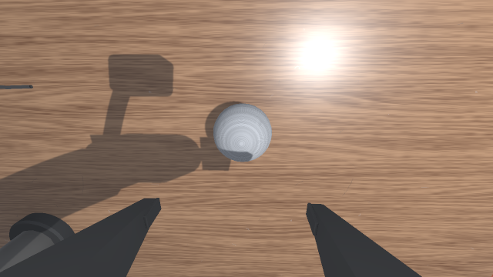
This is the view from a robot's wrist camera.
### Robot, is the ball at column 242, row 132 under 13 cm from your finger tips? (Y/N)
Y

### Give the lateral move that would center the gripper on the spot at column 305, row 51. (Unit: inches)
2.8 in to the right

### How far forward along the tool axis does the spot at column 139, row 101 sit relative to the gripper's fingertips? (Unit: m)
0.150 m

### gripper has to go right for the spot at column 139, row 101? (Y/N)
N

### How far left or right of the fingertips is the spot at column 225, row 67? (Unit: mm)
23 mm to the left

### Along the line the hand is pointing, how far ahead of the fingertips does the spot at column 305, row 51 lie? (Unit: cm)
15.4 cm

